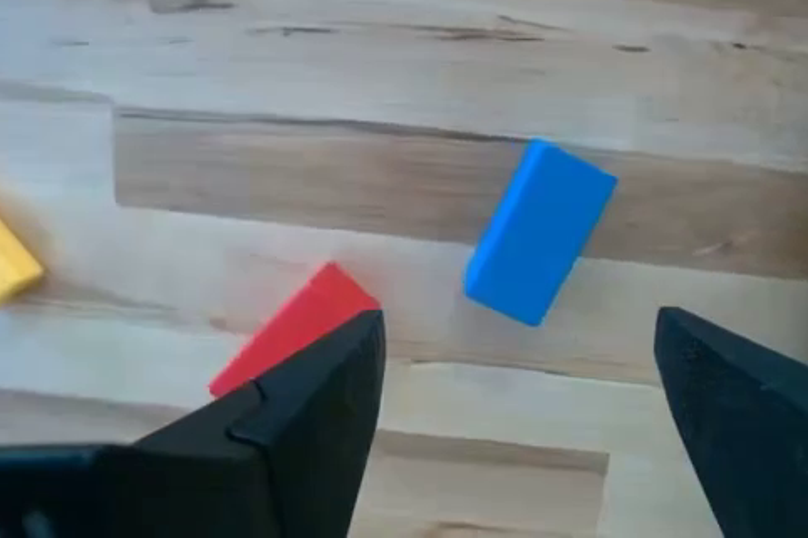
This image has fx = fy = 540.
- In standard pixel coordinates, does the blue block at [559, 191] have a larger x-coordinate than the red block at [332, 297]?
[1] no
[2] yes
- [2] yes
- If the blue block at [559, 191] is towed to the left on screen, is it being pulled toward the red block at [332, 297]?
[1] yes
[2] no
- [1] yes
